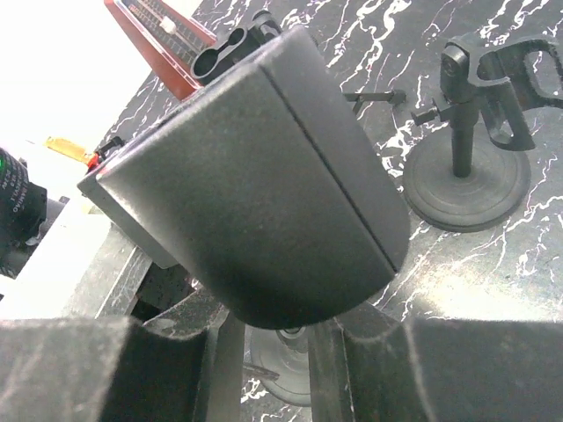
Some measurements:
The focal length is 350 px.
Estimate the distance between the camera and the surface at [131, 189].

Looks like 2.6 inches.

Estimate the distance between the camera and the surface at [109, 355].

Looks like 1.3 inches.

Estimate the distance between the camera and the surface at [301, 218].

Looks like 2.6 inches.

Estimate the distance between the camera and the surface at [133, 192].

Looks like 2.6 inches.

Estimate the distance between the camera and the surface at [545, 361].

Looks like 1.2 inches.

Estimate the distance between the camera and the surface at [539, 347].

Looks like 1.3 inches.

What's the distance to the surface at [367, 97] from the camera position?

Approximately 16.6 inches.

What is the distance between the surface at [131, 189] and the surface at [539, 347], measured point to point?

Around 2.6 inches.

